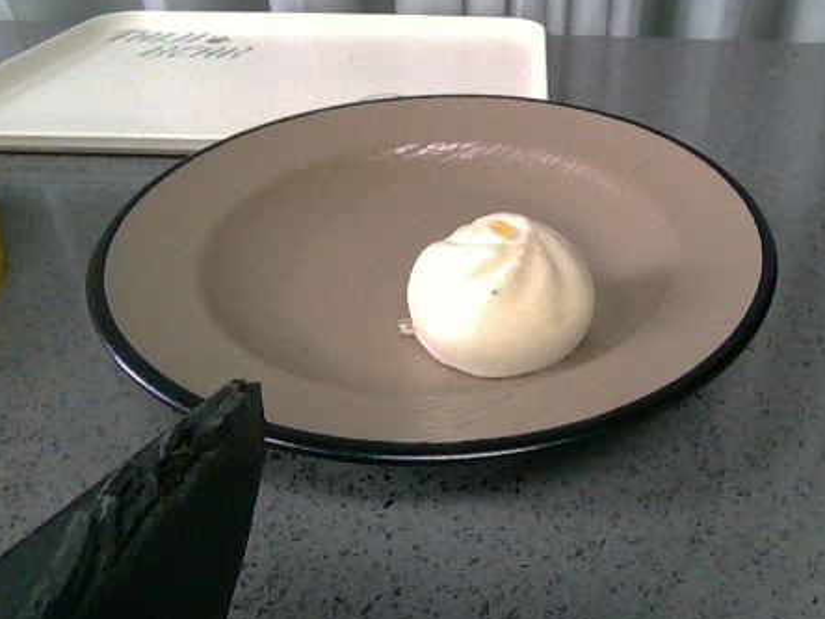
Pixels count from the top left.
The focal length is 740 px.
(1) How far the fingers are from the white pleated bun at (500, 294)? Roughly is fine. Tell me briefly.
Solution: About 121 millimetres from the white pleated bun at (500, 294).
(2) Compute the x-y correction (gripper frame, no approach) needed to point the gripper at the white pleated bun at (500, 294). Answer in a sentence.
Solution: To center the white pleated bun at (500, 294) on the tool axis, the gripper moves 4 millimetres to the left and 56 millimetres down.
